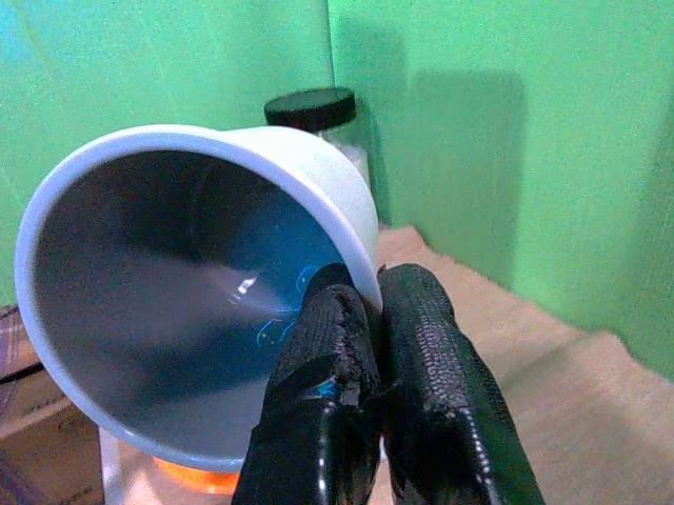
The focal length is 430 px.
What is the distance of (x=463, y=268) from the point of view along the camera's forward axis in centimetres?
38.5

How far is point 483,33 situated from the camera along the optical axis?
0.943 ft

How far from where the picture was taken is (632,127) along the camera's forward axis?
22.6 cm

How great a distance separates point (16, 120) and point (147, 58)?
0.14 metres

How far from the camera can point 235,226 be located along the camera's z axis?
15.9 cm

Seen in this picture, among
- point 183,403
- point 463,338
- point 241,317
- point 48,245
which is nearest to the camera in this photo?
point 463,338

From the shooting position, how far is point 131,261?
0.423ft

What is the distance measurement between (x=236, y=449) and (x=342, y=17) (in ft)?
1.43

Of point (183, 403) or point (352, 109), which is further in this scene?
point (352, 109)

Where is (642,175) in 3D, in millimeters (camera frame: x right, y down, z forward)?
(165, -39, 229)

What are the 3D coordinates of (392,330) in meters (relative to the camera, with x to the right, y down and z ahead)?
(0.010, 0.015, 0.076)

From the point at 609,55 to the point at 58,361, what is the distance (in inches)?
10.75

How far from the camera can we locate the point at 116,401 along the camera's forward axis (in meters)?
0.10

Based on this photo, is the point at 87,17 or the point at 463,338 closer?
the point at 463,338

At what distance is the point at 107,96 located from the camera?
42.7 centimetres

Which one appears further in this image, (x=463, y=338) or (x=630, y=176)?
(x=630, y=176)

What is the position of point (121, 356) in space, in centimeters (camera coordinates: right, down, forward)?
(-5.7, 2.9, 11.3)

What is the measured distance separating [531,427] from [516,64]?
22.4 cm

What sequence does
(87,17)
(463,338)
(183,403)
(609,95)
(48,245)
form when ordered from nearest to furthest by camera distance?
(463,338), (48,245), (183,403), (609,95), (87,17)

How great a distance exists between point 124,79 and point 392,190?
29.2 cm

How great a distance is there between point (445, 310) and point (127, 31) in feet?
1.52

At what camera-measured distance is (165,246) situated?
146mm

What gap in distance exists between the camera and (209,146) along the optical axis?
76 millimetres
